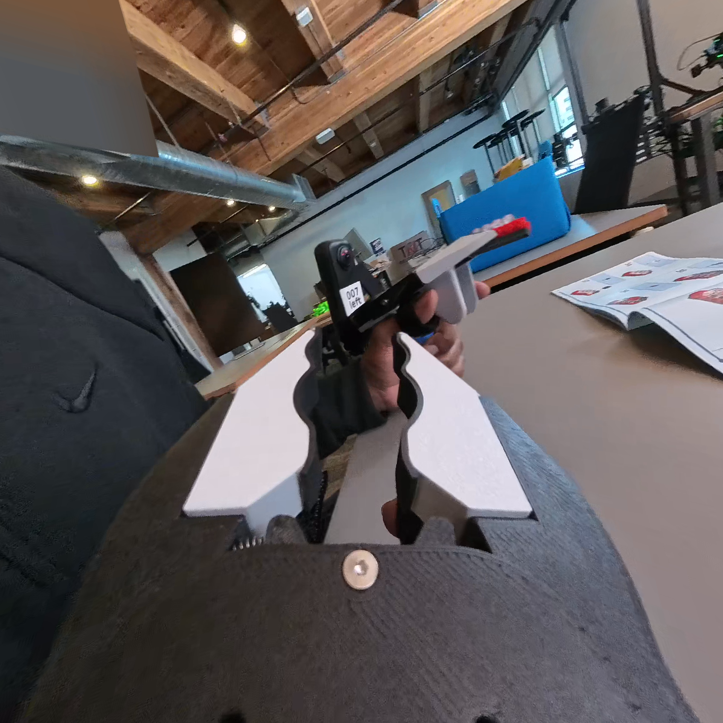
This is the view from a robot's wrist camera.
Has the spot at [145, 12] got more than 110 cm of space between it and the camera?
yep
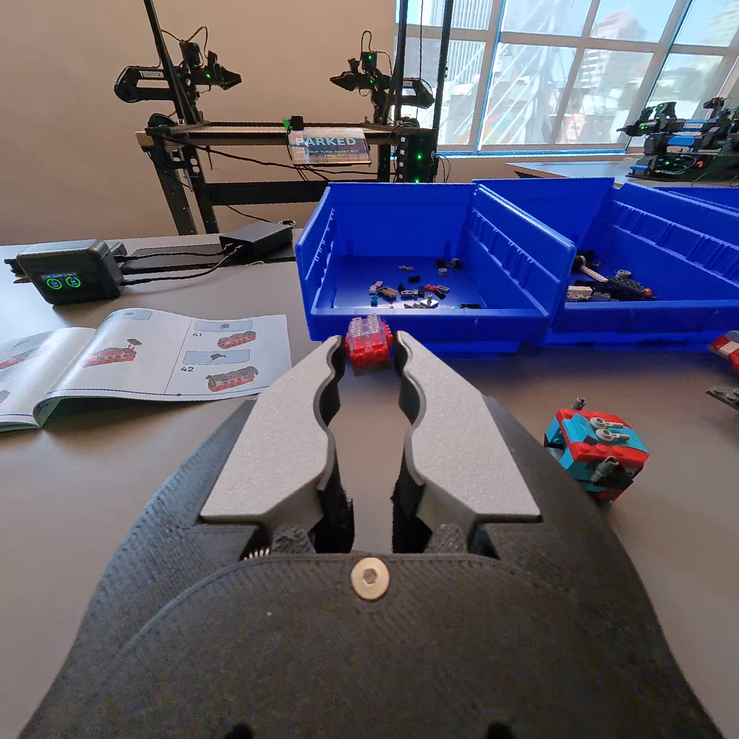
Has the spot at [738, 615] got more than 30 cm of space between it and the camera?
nope
